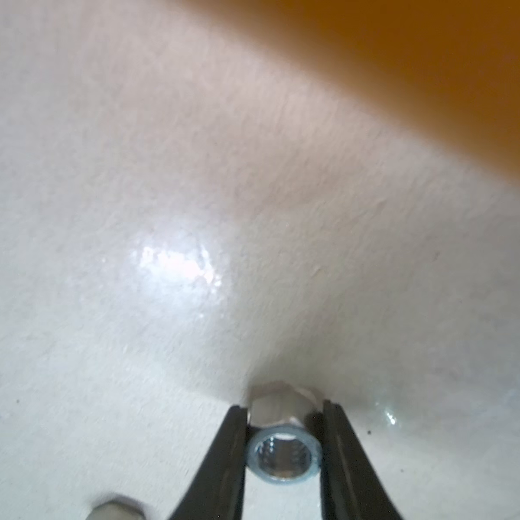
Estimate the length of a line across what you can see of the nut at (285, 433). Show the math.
Actual span ≈ 1.8 cm
Opposite edges: (252, 433), (316, 433)
Span in pixels = 316 − 252 = 64 px
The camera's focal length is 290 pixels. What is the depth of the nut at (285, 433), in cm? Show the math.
Distance = focal length × actual span / span in pixels = 290 × 1.8 / 64 = 8.2 cm
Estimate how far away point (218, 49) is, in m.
0.07
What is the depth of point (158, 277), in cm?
9.0
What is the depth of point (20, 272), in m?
0.09
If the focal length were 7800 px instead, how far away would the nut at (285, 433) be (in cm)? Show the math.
Distance = focal length × actual span / span in pixels = 7800 × 1.8 / 64 = 219.4 cm
